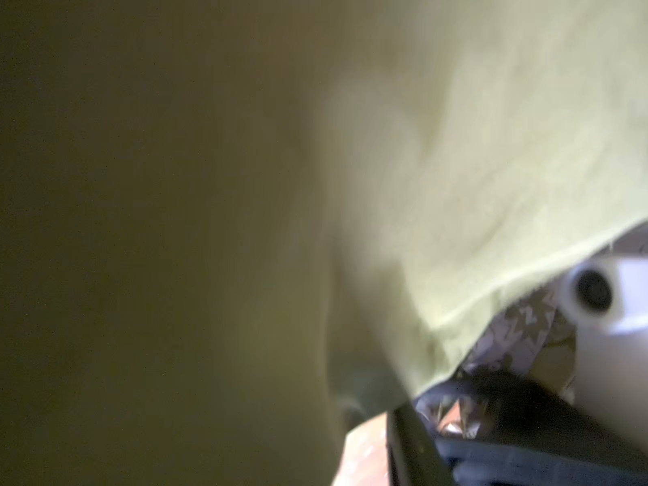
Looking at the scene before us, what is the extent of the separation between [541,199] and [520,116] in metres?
0.02

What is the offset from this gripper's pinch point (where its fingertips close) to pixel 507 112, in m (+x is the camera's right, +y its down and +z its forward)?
(0.026, -0.076, -0.043)

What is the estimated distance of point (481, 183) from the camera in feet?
0.17

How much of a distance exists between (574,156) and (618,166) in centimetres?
1.3

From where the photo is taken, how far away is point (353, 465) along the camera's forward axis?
0.16 meters

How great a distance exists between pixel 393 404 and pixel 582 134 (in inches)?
3.27

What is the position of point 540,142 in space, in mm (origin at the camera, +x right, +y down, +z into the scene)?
(44, -19, 51)

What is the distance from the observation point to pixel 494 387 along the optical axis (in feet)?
0.44

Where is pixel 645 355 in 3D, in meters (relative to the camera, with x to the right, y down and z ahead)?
(0.132, 0.043, 0.097)

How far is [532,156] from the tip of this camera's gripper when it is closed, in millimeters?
87

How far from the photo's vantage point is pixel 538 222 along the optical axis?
5.7cm

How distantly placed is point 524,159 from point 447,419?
5.58 inches

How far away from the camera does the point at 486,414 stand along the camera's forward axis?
134mm

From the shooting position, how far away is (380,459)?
0.574 feet

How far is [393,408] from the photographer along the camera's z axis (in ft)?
0.28

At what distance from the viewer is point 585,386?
0.382 ft

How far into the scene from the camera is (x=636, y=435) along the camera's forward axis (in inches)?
3.89

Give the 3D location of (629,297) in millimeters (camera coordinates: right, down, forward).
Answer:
(129, 21, 101)

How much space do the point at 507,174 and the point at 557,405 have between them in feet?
0.44

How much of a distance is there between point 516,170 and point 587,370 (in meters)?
0.13
